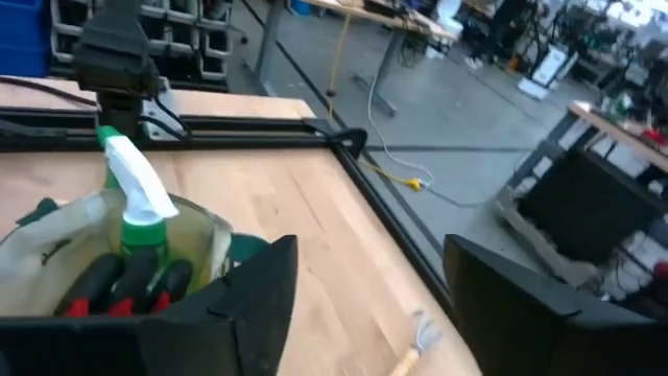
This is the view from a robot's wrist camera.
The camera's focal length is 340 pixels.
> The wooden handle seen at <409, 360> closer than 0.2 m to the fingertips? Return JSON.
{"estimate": false}
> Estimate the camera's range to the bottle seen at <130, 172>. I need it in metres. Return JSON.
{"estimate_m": 0.24}
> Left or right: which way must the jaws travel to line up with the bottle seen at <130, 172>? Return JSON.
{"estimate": "left"}
